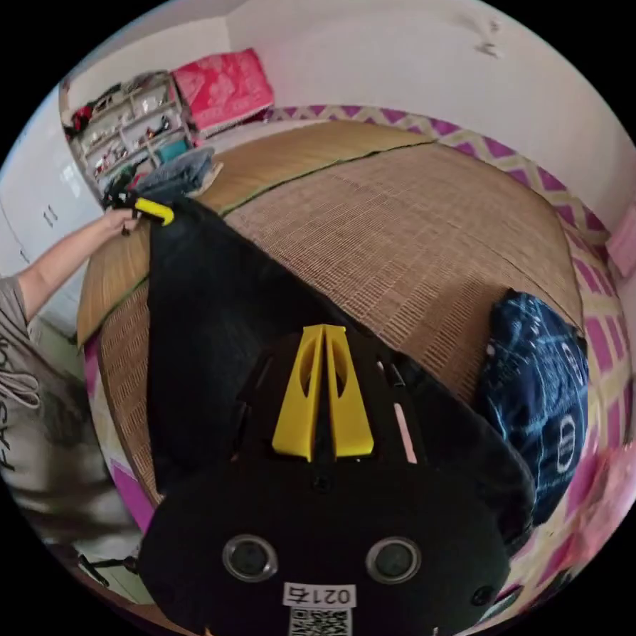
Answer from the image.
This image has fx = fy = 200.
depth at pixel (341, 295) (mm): 369
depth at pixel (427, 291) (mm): 362
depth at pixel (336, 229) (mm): 475
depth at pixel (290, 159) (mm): 796
